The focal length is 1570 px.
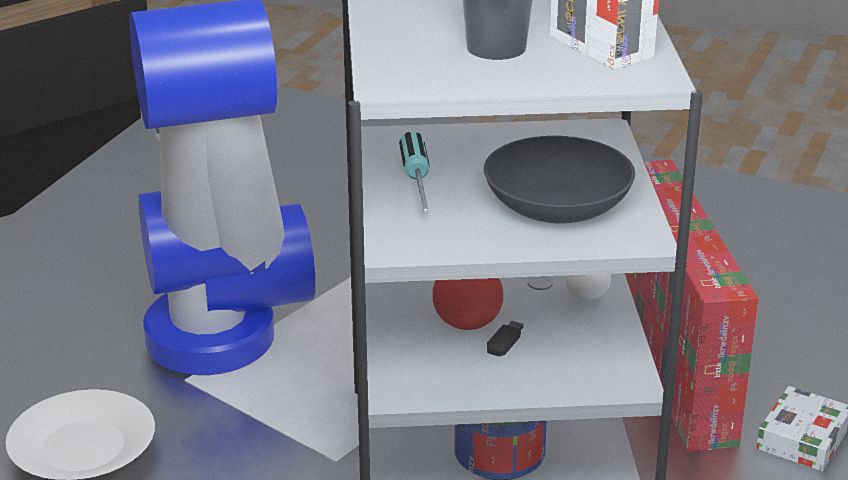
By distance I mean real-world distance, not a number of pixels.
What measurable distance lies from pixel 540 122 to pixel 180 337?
45.4cm

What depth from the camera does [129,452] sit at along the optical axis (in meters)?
1.513

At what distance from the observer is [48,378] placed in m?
1.639

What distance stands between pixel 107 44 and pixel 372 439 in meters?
1.028

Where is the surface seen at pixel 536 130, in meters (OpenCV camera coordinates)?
(0.104, -0.101, 1.454)

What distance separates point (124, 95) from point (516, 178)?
1.174 m

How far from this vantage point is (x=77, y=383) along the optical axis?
163.1 cm

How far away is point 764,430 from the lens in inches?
59.78

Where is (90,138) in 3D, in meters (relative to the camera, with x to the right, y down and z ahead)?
(-0.524, -0.159, 2.465)

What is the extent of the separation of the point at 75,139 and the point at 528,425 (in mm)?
1239

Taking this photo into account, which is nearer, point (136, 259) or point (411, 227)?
point (411, 227)

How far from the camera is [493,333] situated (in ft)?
4.671

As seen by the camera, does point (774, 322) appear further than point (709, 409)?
Yes

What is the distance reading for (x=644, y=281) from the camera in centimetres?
163.9

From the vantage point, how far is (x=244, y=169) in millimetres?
1481

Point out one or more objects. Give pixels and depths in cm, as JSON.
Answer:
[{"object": "plug", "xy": [504, 339], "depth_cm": 139.9}, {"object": "screwdriver", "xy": [415, 161], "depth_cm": 135.9}]

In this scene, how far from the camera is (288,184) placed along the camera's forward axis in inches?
78.81

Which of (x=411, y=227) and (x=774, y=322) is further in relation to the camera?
(x=774, y=322)
